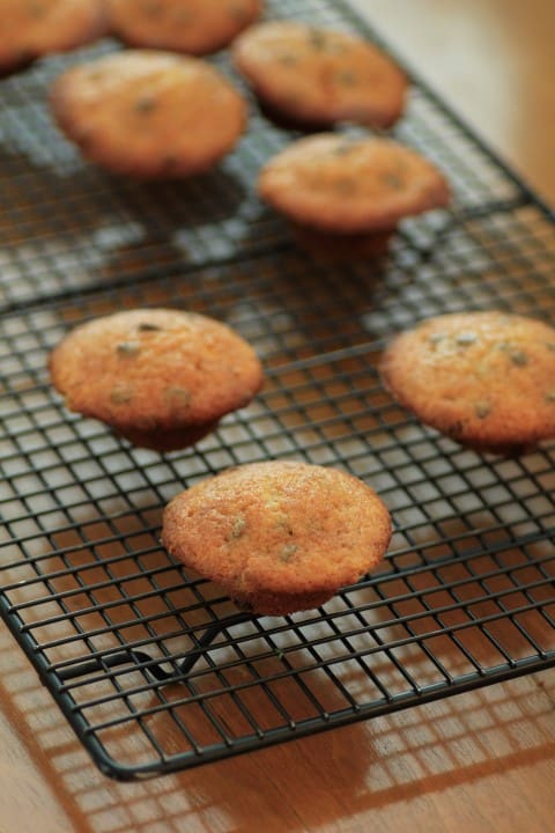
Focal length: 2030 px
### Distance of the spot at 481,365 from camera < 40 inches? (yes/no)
Yes

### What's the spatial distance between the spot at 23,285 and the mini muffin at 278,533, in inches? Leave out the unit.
8.4

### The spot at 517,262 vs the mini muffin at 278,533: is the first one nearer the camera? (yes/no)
No

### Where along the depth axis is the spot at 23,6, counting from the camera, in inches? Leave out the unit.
33.9

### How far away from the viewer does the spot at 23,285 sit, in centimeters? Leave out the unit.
78.3

